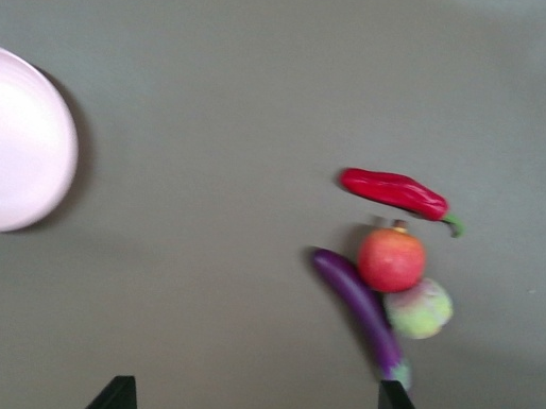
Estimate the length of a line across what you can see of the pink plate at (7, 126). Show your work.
Real size ~ 18.7 cm
Edges: (9, 52), (9, 229)
Size in pixels = 229 - 52 = 177 px
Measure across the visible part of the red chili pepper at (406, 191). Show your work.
Real size ~ 3.5 cm
Edges: (400, 207), (412, 180)
Size in pixels = sqrt((412 - 400)**2 + (207 - 180)**2) = 30 px
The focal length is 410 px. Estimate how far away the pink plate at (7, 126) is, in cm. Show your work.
Depth = focal length * real size / size in pixels = 410 * 18.7 / 177 = 43.3 cm
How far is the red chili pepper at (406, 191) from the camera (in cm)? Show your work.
Depth = focal length * real size / size in pixels = 410 * 3.5 / 30 = 47.8 cm
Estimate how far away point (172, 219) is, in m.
0.498
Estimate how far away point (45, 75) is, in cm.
45.5
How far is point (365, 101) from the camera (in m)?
0.496
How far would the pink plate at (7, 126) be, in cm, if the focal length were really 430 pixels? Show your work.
Depth = focal length * real size / size in pixels = 430 * 18.7 / 177 = 45.4 cm
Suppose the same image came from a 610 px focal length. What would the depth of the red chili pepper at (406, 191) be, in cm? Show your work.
Depth = focal length * real size / size in pixels = 610 * 3.5 / 30 = 71.2 cm
